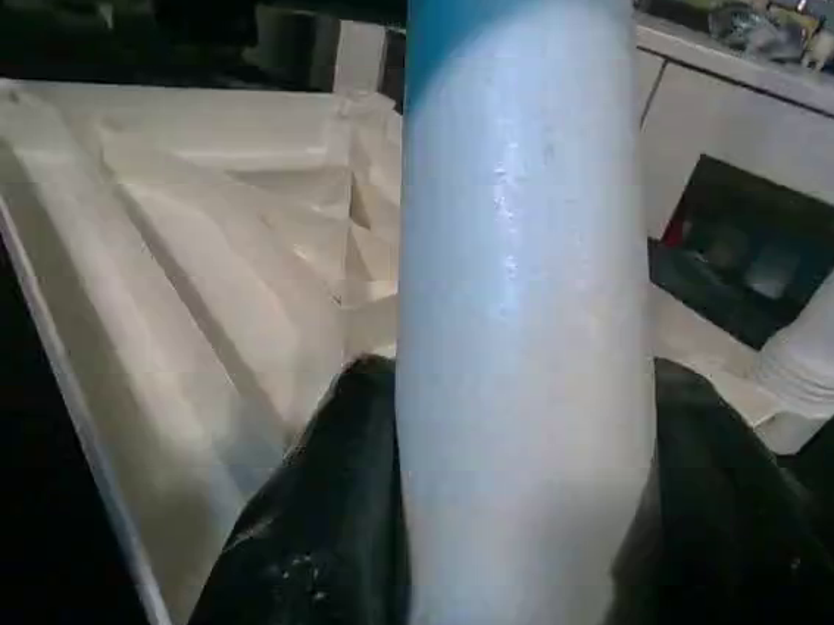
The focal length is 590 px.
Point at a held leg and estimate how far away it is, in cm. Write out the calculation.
Pixel: (522, 341)
Edge pixels: (400, 326), (646, 326)
Size in the image = 646 - 400 = 246 px
Real size ≈ 3.7 cm
Distance from the camera = focal length · real size / size in the image = 590 · 3.7 / 246 = 8.9 cm
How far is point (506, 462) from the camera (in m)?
0.079
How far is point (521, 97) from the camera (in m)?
0.086
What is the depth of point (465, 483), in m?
0.080
